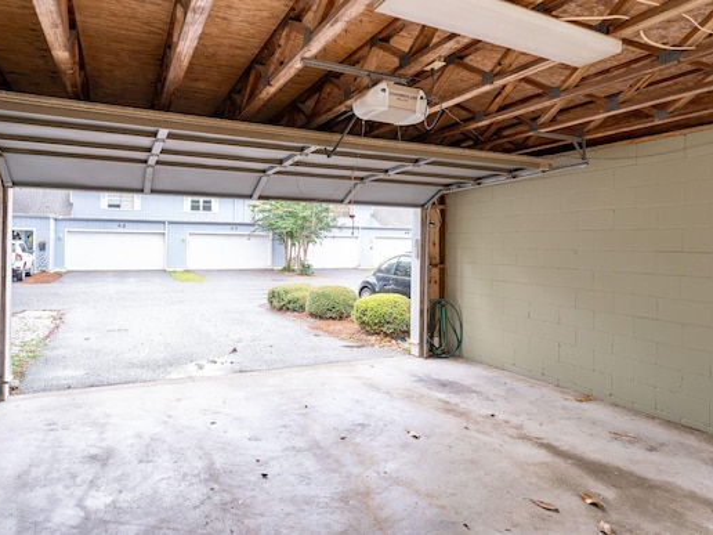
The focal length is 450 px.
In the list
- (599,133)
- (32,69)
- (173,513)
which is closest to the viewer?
(173,513)

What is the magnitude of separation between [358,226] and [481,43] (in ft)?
64.5

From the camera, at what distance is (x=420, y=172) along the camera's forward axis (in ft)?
18.0

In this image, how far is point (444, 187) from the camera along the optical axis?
6557mm

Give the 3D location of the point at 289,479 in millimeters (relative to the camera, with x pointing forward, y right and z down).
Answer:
(3023, -454, 1424)

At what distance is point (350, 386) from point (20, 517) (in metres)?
3.26

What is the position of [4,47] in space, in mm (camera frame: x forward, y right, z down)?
(2964, -2384, -1488)

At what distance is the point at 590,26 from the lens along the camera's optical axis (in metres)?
2.53

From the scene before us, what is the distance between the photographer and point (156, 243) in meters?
18.8

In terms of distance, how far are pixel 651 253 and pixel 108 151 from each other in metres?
5.24

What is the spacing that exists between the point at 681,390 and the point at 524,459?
1.91 metres

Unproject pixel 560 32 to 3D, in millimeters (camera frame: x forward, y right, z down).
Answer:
(2212, 977, -1129)

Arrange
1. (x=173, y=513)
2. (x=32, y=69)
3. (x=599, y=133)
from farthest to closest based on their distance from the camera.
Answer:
(x=599, y=133) > (x=32, y=69) > (x=173, y=513)

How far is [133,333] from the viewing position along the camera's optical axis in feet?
25.9

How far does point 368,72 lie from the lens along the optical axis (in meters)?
3.03

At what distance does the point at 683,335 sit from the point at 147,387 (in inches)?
213

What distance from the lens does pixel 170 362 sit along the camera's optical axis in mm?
6150

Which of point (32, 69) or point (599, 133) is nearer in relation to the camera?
point (32, 69)

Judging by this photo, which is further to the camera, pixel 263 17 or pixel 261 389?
pixel 261 389

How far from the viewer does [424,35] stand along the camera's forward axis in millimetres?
2787

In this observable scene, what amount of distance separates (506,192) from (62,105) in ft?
16.2

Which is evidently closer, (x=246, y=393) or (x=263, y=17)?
(x=263, y=17)

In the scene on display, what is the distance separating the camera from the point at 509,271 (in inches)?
234
